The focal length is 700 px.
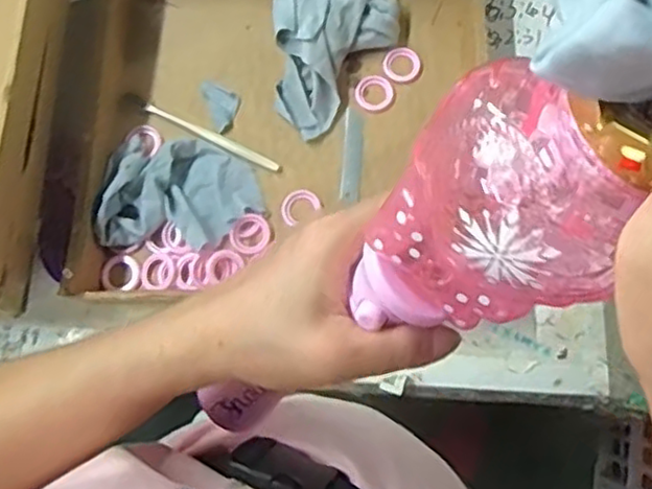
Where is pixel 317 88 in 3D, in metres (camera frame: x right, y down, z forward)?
(-0.009, -0.157, 0.677)

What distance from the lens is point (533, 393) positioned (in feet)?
2.08

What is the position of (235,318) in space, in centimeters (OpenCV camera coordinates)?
(-4.0, 3.0, 31.9)

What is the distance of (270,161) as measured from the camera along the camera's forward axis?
0.68 m

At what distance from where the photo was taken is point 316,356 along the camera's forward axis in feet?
0.99

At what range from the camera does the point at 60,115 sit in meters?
0.71

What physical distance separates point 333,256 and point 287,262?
0.02 m

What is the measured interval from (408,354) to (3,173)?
1.283 feet

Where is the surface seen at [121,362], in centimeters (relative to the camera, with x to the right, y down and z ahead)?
(-9.4, 5.1, 33.7)

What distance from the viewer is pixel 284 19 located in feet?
2.15

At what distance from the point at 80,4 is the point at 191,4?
11.3cm

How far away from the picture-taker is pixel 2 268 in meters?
0.58

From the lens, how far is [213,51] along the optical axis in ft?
2.33

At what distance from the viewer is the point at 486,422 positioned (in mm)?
1291

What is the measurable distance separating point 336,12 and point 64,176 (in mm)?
317

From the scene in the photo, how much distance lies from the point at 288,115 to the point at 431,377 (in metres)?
0.28

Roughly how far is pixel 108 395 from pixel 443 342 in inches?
6.14

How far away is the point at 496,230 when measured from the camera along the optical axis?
22.6cm
